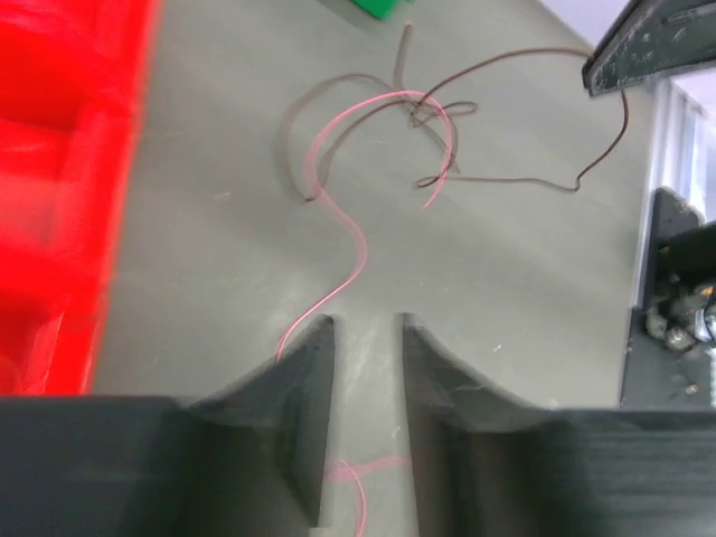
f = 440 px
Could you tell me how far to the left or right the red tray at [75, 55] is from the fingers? Left by 15.1 cm
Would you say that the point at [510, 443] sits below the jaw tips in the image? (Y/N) Y
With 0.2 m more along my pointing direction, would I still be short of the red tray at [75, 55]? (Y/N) N
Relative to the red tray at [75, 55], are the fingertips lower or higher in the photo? Lower
